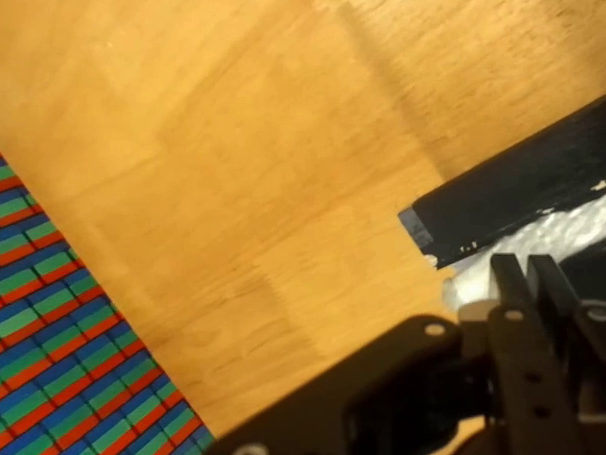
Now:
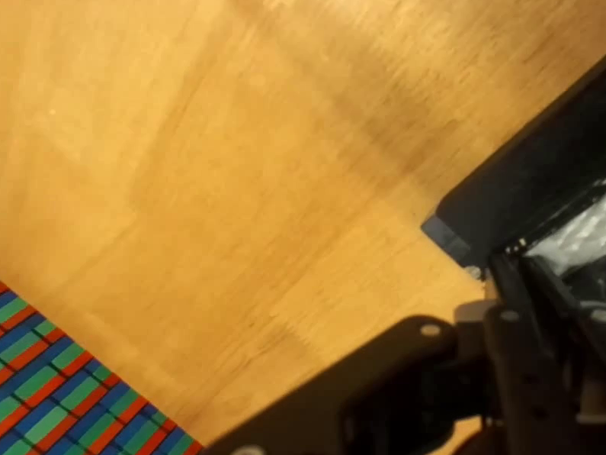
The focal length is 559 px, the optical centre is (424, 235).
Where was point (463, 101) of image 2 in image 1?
[456, 123]
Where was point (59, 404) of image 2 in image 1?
[34, 307]
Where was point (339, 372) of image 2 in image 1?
on the gripper
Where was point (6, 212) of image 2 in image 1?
[42, 120]
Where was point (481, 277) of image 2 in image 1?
[437, 266]
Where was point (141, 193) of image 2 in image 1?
[168, 132]
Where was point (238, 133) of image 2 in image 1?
[264, 103]
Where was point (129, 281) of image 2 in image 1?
[136, 205]
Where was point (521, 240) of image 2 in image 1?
[469, 244]
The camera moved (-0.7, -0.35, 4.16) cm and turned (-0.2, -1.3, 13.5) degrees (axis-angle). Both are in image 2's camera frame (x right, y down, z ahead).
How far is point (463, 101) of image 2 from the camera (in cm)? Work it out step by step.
Match in image 1: (456, 123)
Lens distortion: small
With the camera's turn undone = (456, 123) rotated by (0.2, 1.3, -13.5) degrees = (441, 115)
Parallax in x = 441 - 463 = -22 px
Pixels from centre = 441 - 424 = 17 px
Depth = (focal length · move right - pixels from centre · move ahead) / parallax = (559 · (-0.7) - 17 · 4.16) / (-22) = (-391.3 - 70.72) / (-22) = -462.02 / (-22) = 21.0 cm
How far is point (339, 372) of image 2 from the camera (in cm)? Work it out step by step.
Match in image 1: it moves with the camera, so can't triangulate
Depth by eye ≈ 10.6 cm
